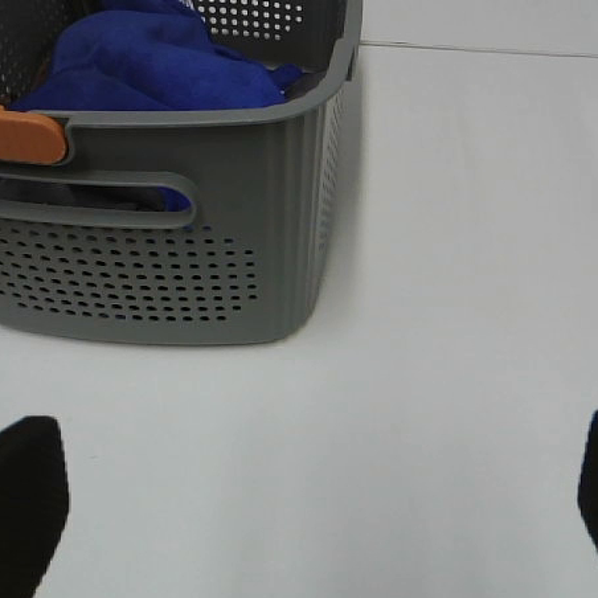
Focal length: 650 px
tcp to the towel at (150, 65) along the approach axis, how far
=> roughly 0.397 meters
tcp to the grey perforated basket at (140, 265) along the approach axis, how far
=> roughly 0.245 meters
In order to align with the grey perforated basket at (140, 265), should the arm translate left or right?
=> left
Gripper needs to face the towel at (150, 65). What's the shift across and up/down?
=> left 0.119 meters, up 0.055 meters
